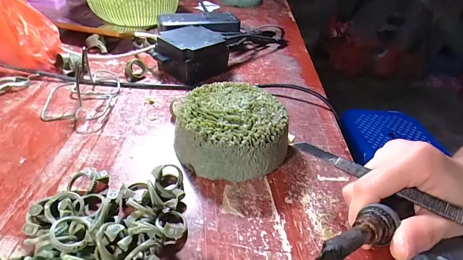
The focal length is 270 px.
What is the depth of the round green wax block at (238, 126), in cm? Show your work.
Opposite edges: (174, 132), (288, 132)
Actual size ≈ 10.9 cm
Size in the image = 288 - 174 = 114 px
Distance = focal length × actual size / size in the image = 270 × 10.9 / 114 = 25.8 cm
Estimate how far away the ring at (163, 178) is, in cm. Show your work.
Opposite edges: (151, 174), (182, 174)
Actual size ≈ 2.5 cm
Size in the image = 182 - 151 = 31 px
Distance = focal length × actual size / size in the image = 270 × 2.5 / 31 = 21.8 cm
